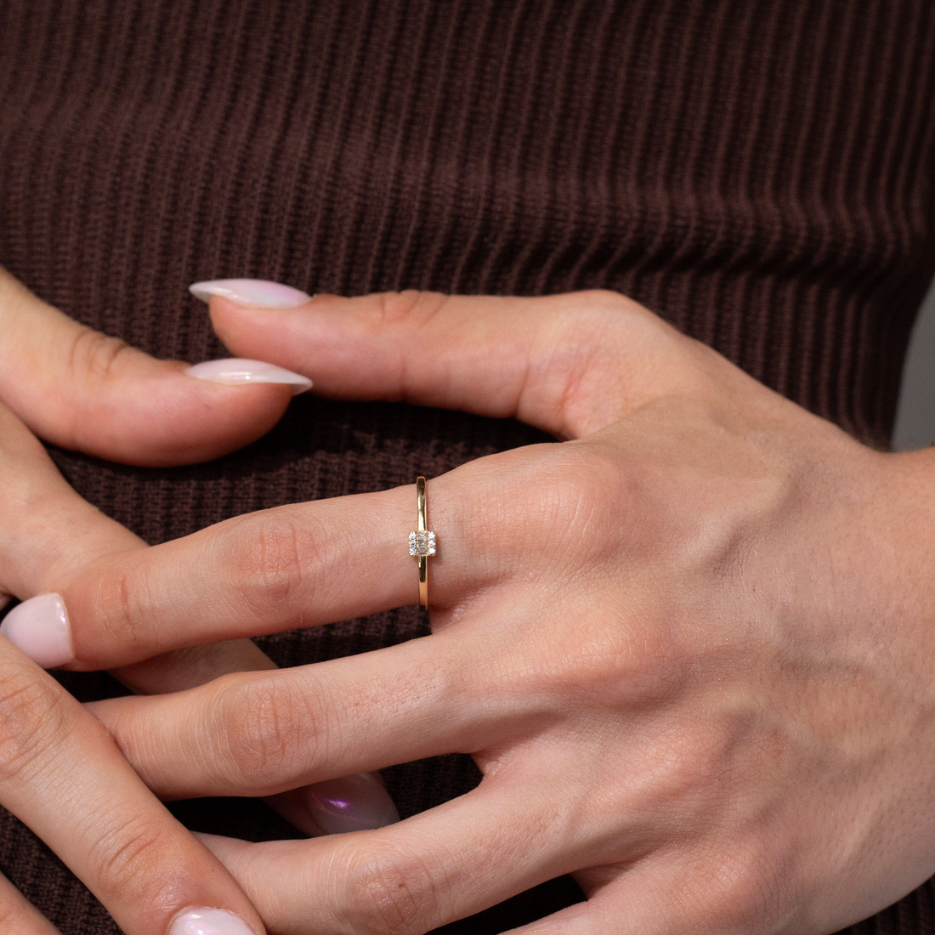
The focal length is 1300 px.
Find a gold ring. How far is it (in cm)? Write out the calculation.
Position in the image: (422, 543)
Edges: (421, 477), (427, 609)
Apparent span = √((427 - 421)² + (609 - 477)²) = 132 px
Real span ≈ 1.9 cm
Depth = focal length · real span / apparent span = 1300 · 1.9 / 132 = 18.7 cm
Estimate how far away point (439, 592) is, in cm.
19.0
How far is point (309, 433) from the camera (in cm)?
22.2
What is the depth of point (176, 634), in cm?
19.2
